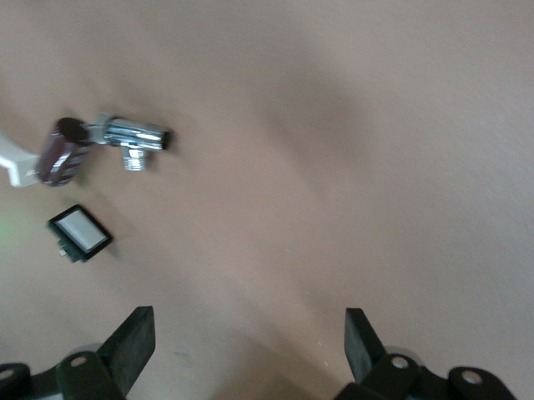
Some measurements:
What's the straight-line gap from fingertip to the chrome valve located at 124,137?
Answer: 17 centimeters
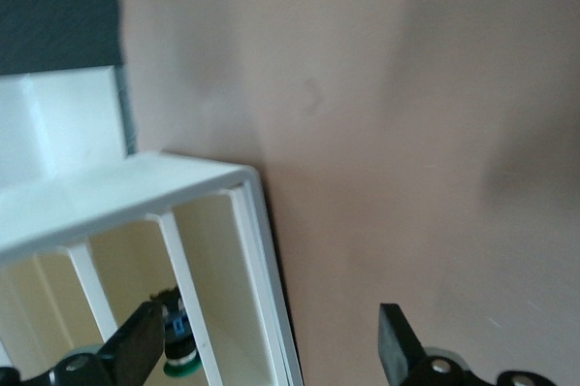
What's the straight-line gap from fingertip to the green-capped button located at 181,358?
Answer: 23 centimeters
